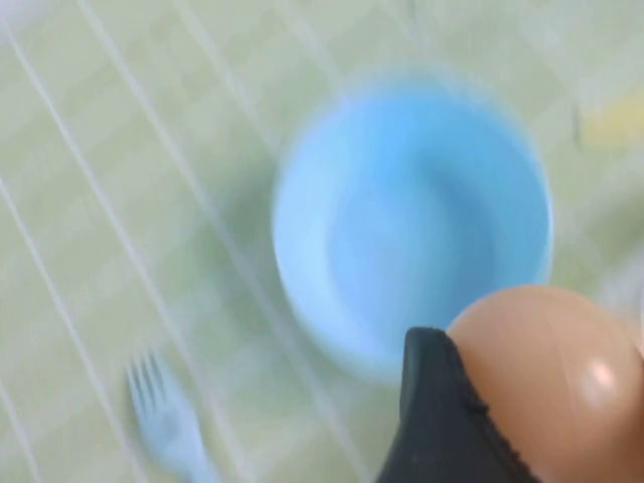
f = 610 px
(1) between the point at (498, 443) and the point at (326, 63) which is further from camera
Solution: The point at (326, 63).
(2) What's the length of the vector from the pale blue fork at (166, 428) to the point at (567, 372) in cm?
Solution: 26.4 cm.
(3) how far between the point at (437, 401) and the point at (399, 200)
(in cm)
Solution: 25.4 cm.
(4) How far does the camera sit from the pale blue fork at (166, 428) in cm?
Solution: 32.7 cm.
(5) Which is at less depth: the point at (567, 372) or the point at (145, 231)?
Solution: The point at (567, 372).
(6) How far are the point at (326, 63) and the point at (145, 231) from each other in cm?
Solution: 14.6 cm.
(7) Compute the depth of the point at (399, 200) in camera coordinates. (in cm)
Solution: 33.3 cm.
